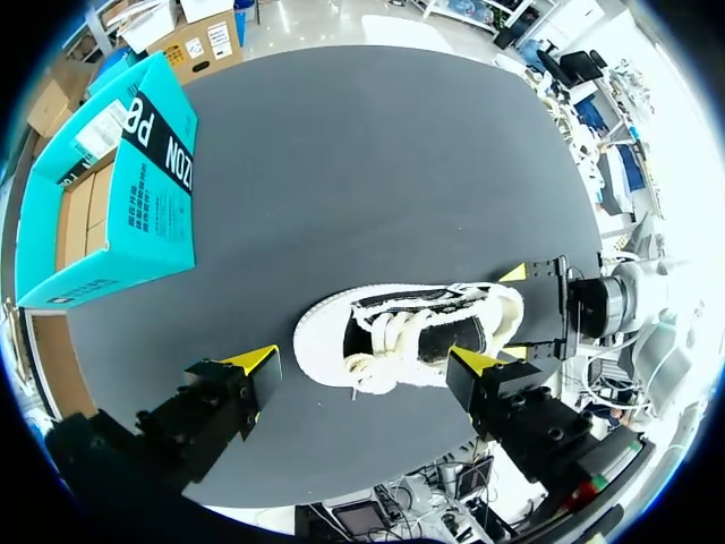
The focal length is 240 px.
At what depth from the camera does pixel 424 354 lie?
18.5cm

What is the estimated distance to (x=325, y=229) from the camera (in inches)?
10.15

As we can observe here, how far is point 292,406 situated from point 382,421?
0.356 ft

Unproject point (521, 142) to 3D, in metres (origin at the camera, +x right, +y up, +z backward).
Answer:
(0.308, 0.245, -0.349)

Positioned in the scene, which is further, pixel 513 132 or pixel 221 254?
pixel 513 132

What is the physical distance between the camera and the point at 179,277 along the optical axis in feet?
0.718

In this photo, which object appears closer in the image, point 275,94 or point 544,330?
point 275,94

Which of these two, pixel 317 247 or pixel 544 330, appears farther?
pixel 544 330

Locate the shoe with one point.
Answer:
[408,334]

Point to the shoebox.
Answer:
(108, 188)

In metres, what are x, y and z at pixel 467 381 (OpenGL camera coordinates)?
(0.040, -0.045, -0.079)

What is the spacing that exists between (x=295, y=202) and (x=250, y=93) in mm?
205

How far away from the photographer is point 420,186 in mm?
287

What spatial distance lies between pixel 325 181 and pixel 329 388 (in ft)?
0.770

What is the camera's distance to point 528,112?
0.379 m

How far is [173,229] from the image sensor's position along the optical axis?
18.1 centimetres

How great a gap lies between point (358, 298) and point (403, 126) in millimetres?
246

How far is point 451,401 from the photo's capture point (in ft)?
0.876

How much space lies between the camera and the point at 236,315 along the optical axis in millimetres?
230
